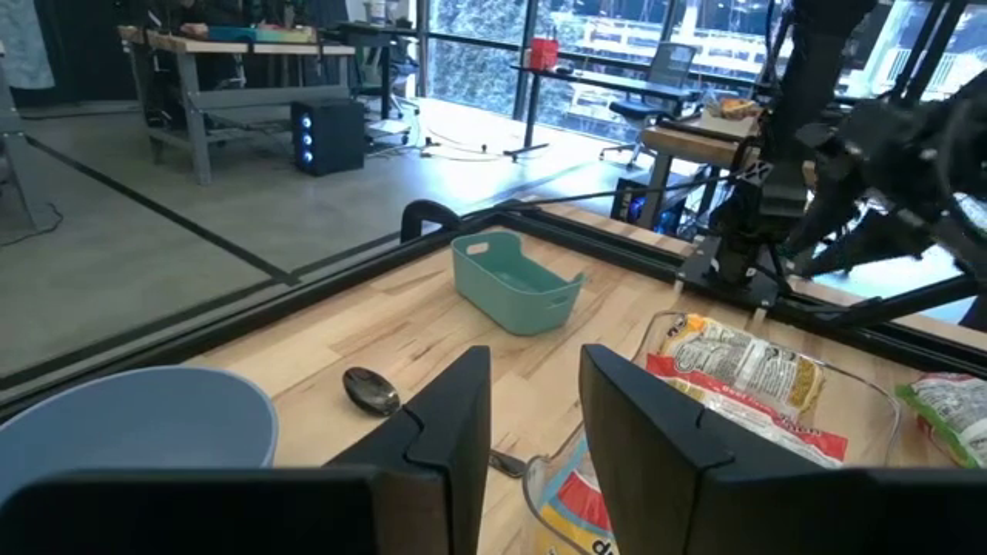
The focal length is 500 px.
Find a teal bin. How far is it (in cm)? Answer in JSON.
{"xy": [526, 298], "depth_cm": 51.0}
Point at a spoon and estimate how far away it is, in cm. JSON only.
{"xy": [372, 392], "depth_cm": 41.2}
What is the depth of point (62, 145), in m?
3.682
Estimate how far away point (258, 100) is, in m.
3.415
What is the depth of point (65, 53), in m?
4.060
